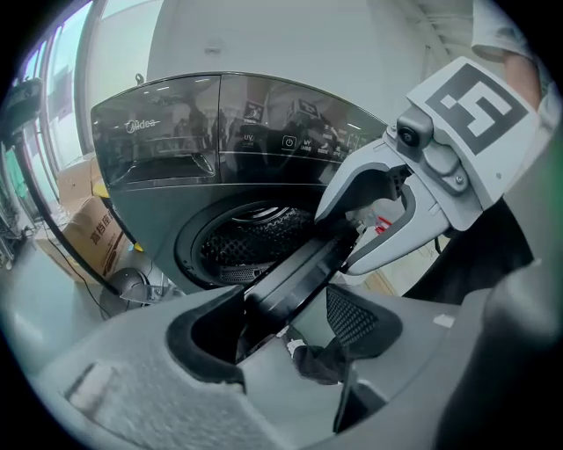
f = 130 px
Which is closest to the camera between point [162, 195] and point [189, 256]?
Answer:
point [162, 195]
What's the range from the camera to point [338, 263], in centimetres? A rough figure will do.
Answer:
11
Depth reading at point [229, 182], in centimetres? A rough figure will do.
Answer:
17
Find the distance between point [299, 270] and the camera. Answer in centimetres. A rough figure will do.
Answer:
11
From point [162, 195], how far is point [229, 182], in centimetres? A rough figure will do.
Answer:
11
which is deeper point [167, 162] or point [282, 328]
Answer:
point [167, 162]
